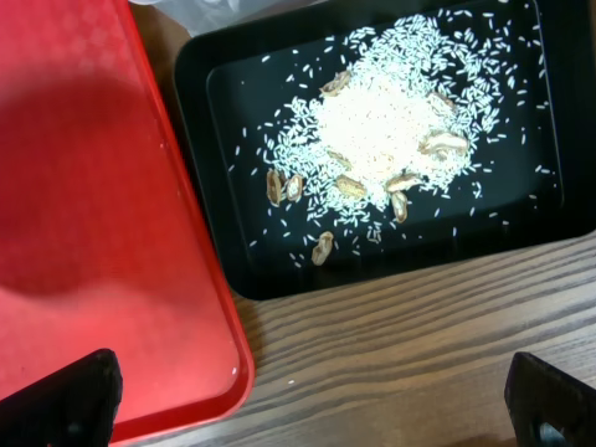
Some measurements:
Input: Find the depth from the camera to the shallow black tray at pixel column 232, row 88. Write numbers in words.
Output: Twelve inches
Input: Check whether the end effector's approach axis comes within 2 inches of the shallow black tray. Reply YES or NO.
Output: NO
